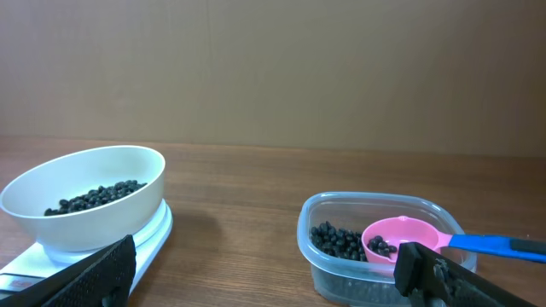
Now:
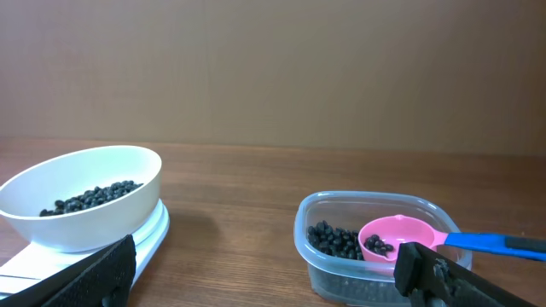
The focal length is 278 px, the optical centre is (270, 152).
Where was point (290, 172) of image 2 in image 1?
[293, 173]
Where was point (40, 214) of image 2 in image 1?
[45, 213]
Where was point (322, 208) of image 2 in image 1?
[325, 209]
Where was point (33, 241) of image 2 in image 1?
[38, 240]
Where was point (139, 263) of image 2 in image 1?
[141, 263]
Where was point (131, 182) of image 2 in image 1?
[135, 181]
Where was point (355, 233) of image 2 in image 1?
[358, 234]
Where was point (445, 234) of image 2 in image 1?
[449, 236]
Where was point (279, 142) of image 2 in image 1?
[282, 143]
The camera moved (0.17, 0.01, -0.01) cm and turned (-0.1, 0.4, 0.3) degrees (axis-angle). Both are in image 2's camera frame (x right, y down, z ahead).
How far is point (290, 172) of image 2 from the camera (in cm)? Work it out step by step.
Same point in image 1: (293, 173)
Lens distortion: small
With the camera's turn undone = (293, 173) rotated by (0.1, -0.4, -0.3) degrees = (291, 172)
Parallax in x = 291 - 290 = 1 px, too small to triangulate
Estimated depth ≈ 52.7 cm
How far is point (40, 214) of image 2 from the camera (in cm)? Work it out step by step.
Same point in image 1: (45, 213)
Lens distortion: small
With the camera's turn undone = (45, 213) rotated by (0.1, -0.4, -0.3) degrees = (42, 214)
Parallax in x = 42 - 40 = 2 px, too small to triangulate
Estimated depth ≈ 33.4 cm
